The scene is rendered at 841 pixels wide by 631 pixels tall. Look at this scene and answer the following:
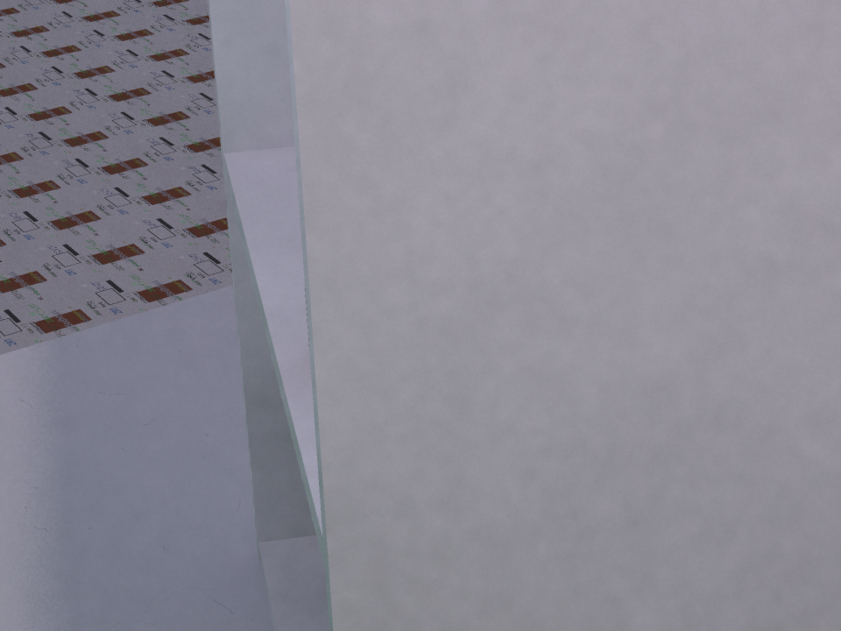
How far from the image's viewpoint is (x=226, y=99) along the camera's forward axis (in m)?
1.15

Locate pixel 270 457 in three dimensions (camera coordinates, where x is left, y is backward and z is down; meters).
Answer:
(0.103, -1.271, 0.097)

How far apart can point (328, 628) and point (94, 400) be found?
402 millimetres

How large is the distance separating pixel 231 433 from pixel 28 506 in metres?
0.17

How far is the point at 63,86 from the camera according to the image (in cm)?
442.3

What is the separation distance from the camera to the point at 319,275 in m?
0.70

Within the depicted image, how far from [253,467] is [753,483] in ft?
1.82

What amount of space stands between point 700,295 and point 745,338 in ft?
0.10

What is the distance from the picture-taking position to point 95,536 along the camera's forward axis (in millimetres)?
1342

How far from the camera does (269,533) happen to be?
129.8cm

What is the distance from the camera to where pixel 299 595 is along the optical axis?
124.1 cm

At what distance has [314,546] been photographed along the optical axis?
1.29 metres

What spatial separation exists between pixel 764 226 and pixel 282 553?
639 mm

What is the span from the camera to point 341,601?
0.77m

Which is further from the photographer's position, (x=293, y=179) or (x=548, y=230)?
(x=293, y=179)

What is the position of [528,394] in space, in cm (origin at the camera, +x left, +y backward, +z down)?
(-4.3, -73.9, 3.2)

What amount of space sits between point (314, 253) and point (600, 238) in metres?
0.11

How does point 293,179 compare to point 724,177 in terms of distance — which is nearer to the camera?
point 724,177

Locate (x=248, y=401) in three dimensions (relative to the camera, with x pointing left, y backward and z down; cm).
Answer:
(11.6, -124.9, 5.8)

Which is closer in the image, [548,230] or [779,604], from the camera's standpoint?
[548,230]

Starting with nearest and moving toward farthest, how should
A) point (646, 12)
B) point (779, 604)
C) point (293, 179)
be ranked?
point (646, 12) → point (779, 604) → point (293, 179)

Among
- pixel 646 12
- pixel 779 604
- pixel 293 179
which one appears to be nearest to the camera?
pixel 646 12

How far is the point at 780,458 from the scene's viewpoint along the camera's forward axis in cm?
77.6
